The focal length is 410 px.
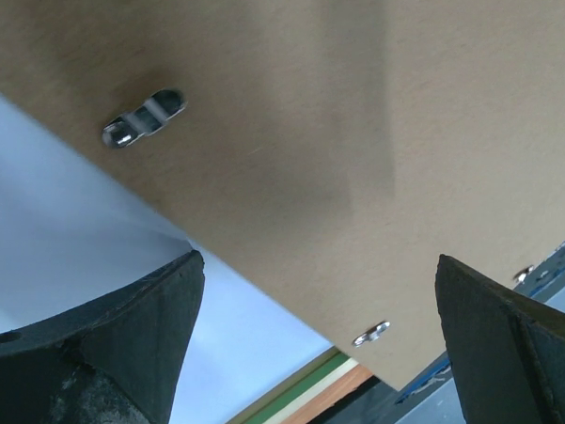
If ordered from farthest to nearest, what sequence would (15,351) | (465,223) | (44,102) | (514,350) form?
1. (465,223)
2. (44,102)
3. (514,350)
4. (15,351)

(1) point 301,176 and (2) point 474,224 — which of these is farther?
(2) point 474,224

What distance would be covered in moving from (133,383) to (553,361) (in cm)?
8.9

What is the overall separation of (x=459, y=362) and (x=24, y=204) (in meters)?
0.136

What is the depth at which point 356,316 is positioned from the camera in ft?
0.766

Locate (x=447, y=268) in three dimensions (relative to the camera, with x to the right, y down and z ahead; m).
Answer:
(0.055, 0.019, 0.130)

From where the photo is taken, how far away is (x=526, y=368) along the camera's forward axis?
0.260 feet

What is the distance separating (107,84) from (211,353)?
0.450 feet

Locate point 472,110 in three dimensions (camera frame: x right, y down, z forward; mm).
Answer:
(85, -46, 175)

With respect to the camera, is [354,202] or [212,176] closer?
[212,176]

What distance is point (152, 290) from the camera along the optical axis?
0.107m

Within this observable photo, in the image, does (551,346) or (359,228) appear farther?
(359,228)

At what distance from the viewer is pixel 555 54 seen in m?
0.180

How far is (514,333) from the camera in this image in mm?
85

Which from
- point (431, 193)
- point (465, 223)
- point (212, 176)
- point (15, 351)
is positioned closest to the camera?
point (15, 351)

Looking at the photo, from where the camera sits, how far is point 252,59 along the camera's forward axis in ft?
0.391

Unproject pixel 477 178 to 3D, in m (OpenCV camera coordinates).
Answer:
(0.104, -0.018, 0.209)

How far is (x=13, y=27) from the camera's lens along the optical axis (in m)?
0.097

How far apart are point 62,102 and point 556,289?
21.56 inches

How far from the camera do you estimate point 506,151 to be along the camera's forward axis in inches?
8.15

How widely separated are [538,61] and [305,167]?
4.95 inches

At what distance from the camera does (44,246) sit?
0.436 ft

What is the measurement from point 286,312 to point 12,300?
0.111m
